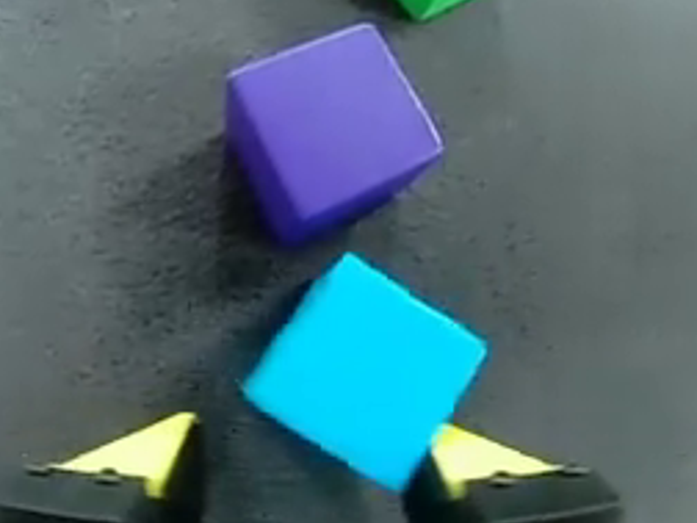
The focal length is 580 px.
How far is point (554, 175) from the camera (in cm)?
13.9
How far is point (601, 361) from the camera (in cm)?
12.8
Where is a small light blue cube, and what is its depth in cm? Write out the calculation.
Pixel: (372, 369)
Endpoints: (317, 445), (415, 297)
Span in the image = sqrt((415 - 317)**2 + (445 - 297)**2) = 178 px
Real span ~ 2.8 cm
Distance from the camera = focal length * real span / span in the image = 580 * 2.8 / 178 = 9.1 cm
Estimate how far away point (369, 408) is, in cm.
8.6
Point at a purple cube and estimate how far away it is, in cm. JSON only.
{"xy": [327, 123], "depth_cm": 10.1}
